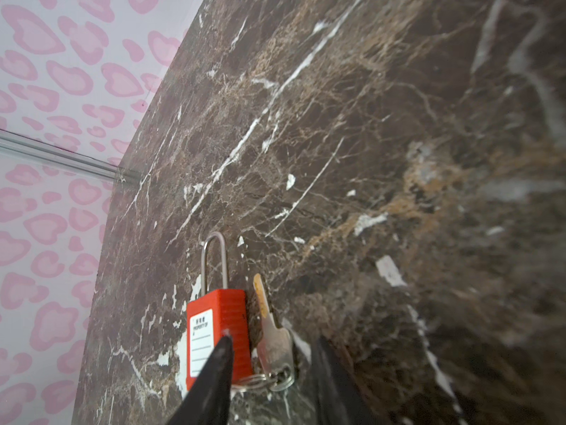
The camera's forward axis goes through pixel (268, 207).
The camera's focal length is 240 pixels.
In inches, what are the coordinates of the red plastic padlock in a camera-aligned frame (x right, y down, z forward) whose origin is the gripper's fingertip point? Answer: (-1.1, 0.0, 1.3)
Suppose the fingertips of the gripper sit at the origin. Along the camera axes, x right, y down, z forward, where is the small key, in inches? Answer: (0.1, 0.5, 0.9)
